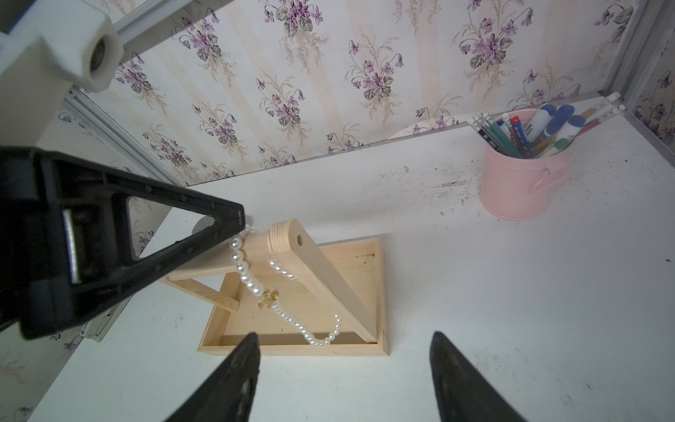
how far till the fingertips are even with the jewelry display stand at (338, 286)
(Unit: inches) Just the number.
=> 3.6
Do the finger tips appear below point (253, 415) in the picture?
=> no
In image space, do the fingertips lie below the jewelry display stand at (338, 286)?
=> yes
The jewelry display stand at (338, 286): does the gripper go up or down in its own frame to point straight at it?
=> down
